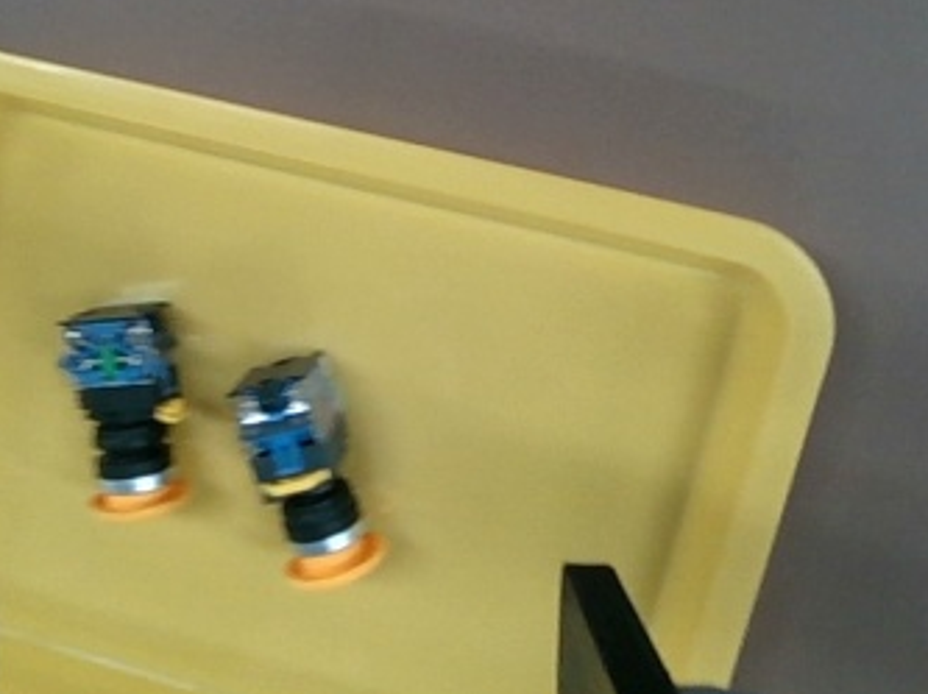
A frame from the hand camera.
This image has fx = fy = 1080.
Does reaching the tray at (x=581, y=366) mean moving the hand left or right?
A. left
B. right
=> B
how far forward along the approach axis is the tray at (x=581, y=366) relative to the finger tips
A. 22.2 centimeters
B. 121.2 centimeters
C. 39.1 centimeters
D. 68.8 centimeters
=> A
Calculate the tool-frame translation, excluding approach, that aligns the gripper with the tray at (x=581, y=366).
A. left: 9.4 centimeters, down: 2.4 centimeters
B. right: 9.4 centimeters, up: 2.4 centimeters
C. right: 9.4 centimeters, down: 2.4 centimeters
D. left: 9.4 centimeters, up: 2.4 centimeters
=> C
